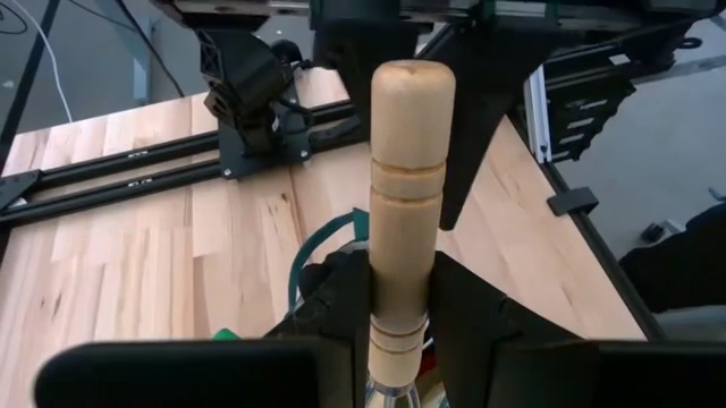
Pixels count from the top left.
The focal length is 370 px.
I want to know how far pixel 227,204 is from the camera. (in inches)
19.7
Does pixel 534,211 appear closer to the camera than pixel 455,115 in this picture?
no
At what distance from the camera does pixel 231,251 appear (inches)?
18.2
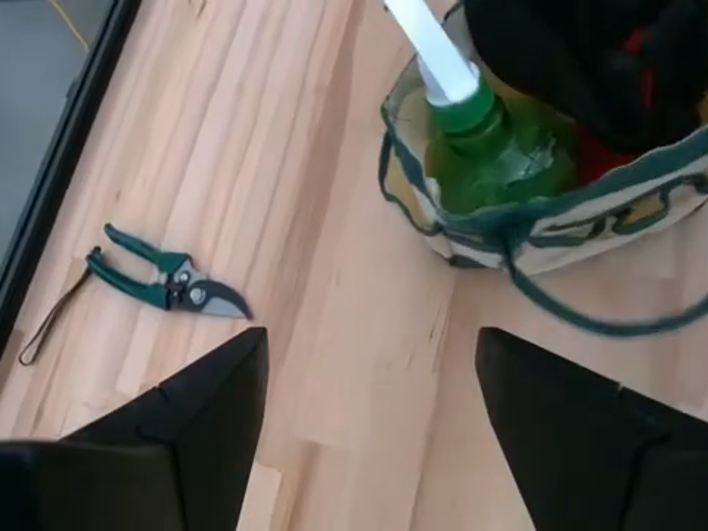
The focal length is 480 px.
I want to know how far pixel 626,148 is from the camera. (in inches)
10.3
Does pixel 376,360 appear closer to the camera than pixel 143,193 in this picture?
yes
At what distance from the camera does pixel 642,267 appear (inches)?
12.6
